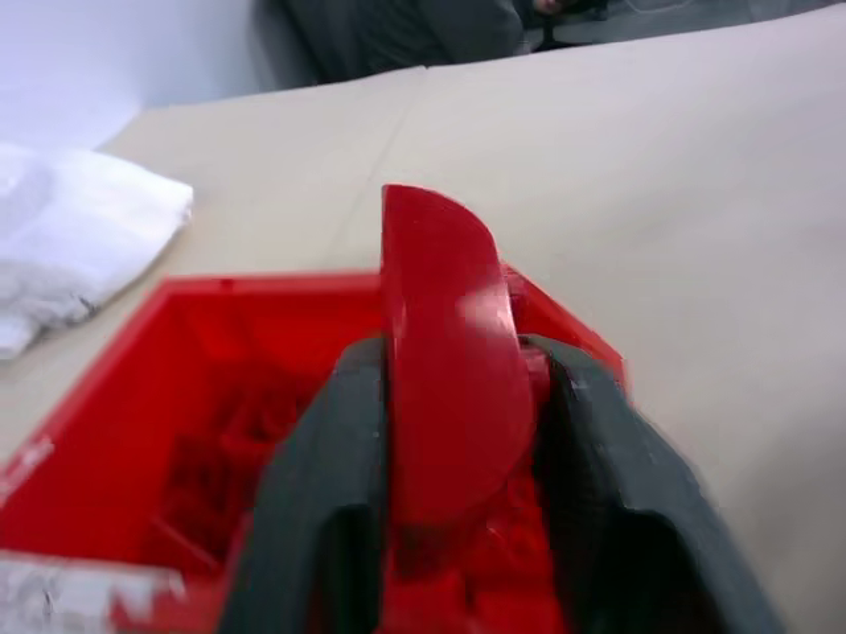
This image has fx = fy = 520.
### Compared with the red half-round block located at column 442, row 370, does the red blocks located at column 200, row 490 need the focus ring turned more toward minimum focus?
no

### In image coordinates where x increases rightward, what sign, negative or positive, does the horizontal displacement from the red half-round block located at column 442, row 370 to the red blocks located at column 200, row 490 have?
negative

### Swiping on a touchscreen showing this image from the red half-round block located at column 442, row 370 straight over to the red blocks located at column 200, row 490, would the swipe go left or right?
left

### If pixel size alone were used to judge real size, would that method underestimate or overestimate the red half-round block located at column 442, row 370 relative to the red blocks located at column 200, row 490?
overestimate

